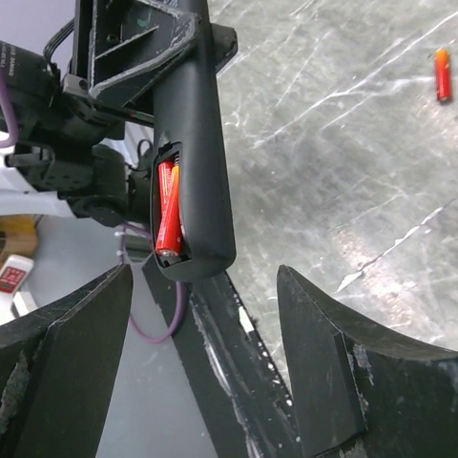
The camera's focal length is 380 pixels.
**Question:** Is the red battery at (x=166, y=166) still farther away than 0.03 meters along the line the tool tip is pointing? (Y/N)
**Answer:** Y

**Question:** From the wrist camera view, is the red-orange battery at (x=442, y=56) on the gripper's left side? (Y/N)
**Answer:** N

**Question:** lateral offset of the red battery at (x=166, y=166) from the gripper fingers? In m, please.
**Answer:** 0.020 meters left

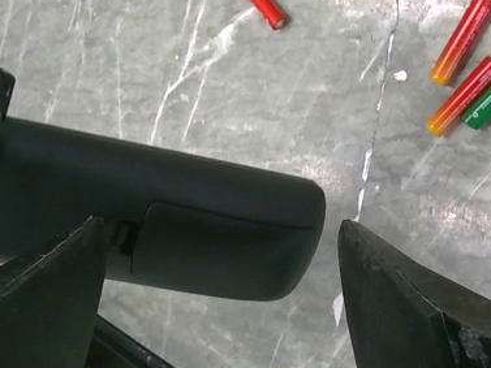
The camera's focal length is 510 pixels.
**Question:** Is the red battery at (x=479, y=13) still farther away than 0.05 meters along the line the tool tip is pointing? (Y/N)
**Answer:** Y

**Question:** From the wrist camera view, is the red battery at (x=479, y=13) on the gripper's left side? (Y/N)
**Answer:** N

